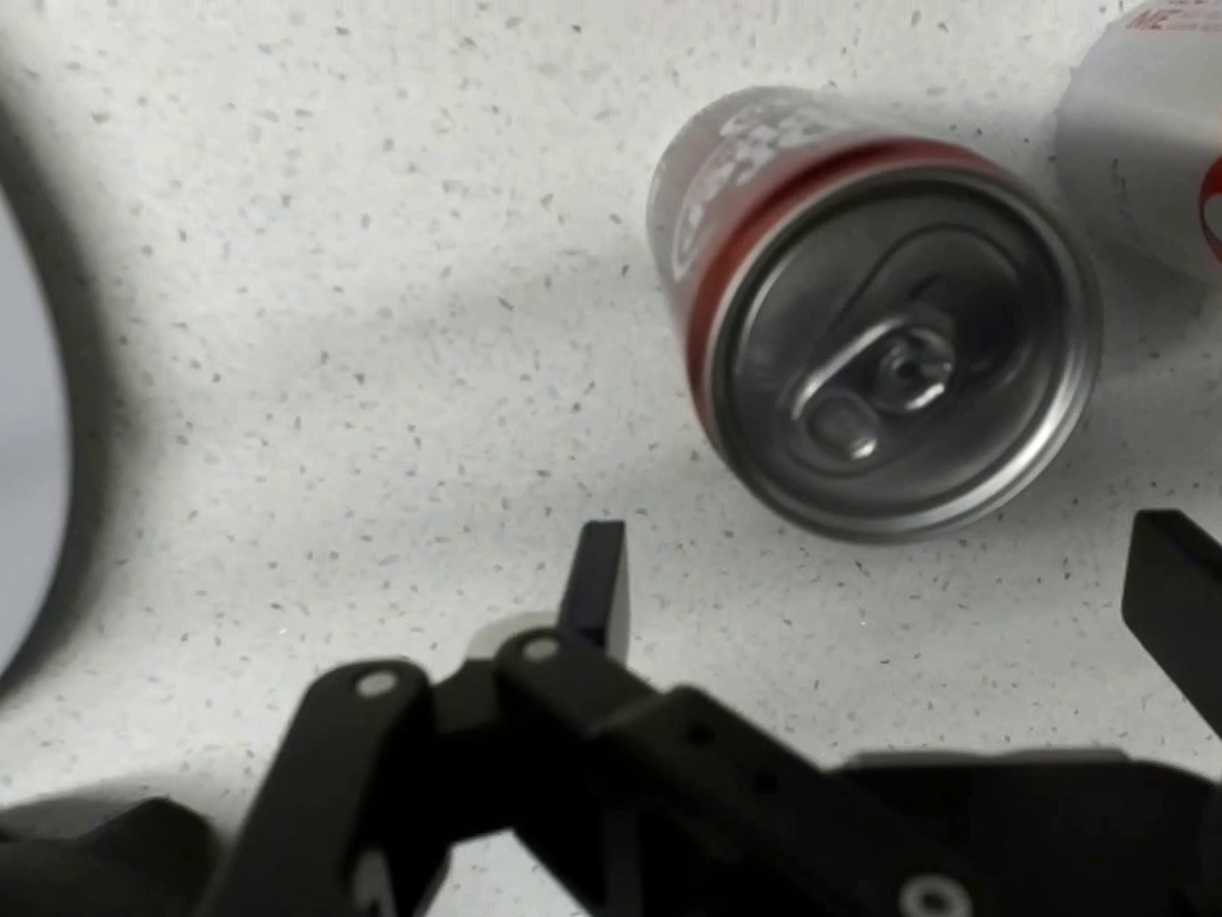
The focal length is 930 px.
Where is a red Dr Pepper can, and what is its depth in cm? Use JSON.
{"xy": [878, 282], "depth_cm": 11.9}
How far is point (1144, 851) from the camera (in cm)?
8.2
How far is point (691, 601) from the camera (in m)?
0.26
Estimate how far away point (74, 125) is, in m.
0.19
